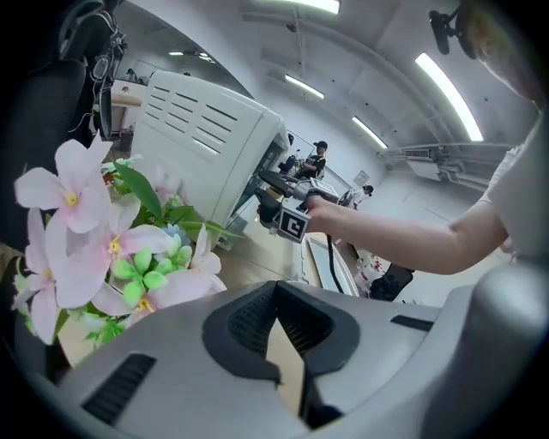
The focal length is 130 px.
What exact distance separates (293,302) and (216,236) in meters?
0.182

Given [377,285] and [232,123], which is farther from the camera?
[377,285]

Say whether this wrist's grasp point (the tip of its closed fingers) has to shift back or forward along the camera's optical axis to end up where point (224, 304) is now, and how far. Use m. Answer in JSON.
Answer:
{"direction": "back", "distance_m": 0.043}

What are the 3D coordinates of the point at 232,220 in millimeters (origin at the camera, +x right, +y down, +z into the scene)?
(-110, 4, 325)

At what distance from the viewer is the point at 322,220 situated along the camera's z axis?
0.220m

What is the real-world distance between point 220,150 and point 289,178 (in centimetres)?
17.8

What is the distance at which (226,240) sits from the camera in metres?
0.261

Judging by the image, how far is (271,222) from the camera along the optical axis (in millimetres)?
269

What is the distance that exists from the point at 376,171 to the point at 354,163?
0.940 m

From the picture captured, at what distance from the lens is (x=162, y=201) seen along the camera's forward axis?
126 millimetres

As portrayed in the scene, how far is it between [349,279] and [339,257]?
12.5cm

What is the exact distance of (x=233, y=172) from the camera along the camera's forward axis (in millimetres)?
157

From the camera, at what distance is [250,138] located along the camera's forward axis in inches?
5.35

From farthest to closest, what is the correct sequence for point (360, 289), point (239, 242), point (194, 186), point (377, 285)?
point (360, 289)
point (377, 285)
point (239, 242)
point (194, 186)

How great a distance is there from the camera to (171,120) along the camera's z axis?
0.127 m

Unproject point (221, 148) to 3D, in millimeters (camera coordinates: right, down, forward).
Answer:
(-66, -88, 143)

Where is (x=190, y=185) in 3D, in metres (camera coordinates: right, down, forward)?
(-0.124, -0.050, 0.169)

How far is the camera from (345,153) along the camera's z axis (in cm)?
397.7

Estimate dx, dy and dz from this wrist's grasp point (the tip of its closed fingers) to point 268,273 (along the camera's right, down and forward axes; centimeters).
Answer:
(-2.4, 7.9, 19.4)

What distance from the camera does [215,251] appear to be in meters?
0.262

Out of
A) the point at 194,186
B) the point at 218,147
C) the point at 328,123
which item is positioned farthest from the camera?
the point at 328,123

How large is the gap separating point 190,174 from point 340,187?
16.934ft

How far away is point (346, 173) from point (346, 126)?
66.42 inches

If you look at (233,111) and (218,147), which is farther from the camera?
(218,147)

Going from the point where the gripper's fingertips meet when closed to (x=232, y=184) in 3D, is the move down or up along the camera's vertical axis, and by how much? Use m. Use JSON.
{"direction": "up", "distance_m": 0.099}

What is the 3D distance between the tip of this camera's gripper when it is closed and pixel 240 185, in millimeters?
125
